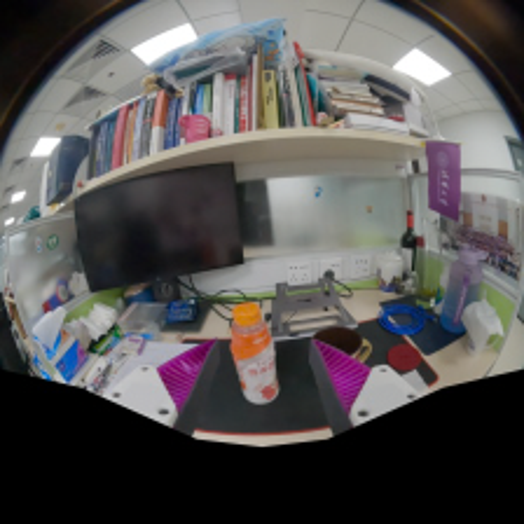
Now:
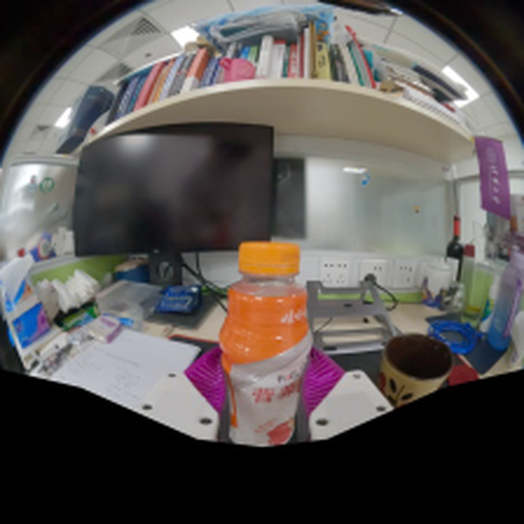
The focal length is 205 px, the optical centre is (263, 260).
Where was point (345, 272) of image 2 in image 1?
[307, 271]
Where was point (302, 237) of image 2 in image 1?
[270, 244]
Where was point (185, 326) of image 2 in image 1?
[191, 330]
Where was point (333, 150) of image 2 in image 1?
[288, 169]
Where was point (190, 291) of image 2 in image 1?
[189, 303]
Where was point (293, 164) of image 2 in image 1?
[256, 185]
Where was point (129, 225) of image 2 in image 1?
[132, 262]
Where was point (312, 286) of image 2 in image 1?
[280, 287]
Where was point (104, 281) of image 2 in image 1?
[118, 306]
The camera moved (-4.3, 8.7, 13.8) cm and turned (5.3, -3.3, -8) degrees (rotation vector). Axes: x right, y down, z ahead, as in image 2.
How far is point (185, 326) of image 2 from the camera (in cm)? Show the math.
Same point in image 1: (191, 330)
Lens distortion: too large to triangulate
Depth by eye ≈ 40.5 cm
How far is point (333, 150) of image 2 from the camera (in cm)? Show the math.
Same point in image 1: (288, 169)
Lens distortion: too large to triangulate
Depth by eye ≈ 48.6 cm
